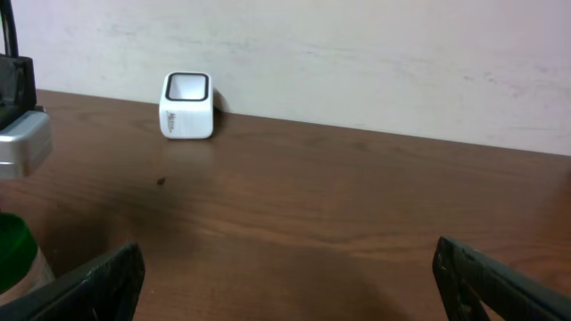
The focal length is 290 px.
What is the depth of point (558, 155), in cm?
57.2
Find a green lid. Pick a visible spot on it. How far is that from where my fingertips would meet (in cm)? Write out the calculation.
Where the fingertips would meet: at (282, 265), depth ≈ 9.5 cm
Green lid: at (19, 245), depth ≈ 19.2 cm
Forward = object depth - fingertip depth = 19.2 - 9.5 = 9.7 cm
Right of the fingertips ≈ -17.6 cm
Down from the fingertips ≈ 2.3 cm
Distance = √(forward² + right² + down²) = √(9.7² + (-17.6)² + 2.3²) = 20.2 cm
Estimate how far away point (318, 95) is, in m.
0.57
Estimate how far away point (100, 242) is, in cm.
30.1
